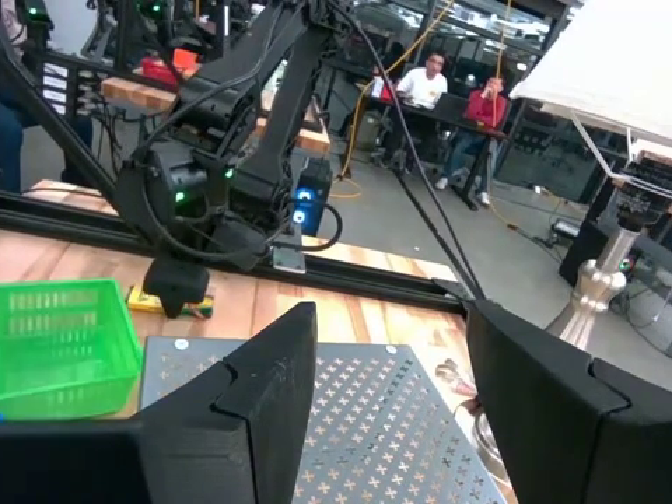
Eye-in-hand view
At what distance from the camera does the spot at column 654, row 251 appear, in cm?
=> 301.0 centimetres
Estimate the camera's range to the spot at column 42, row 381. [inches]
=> 17.1 inches
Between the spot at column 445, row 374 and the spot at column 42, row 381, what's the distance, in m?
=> 0.423 metres
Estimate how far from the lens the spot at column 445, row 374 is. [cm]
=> 55.1 centimetres
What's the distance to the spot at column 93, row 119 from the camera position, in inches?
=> 65.8 inches
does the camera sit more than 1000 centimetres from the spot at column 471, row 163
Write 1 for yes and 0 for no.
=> 0
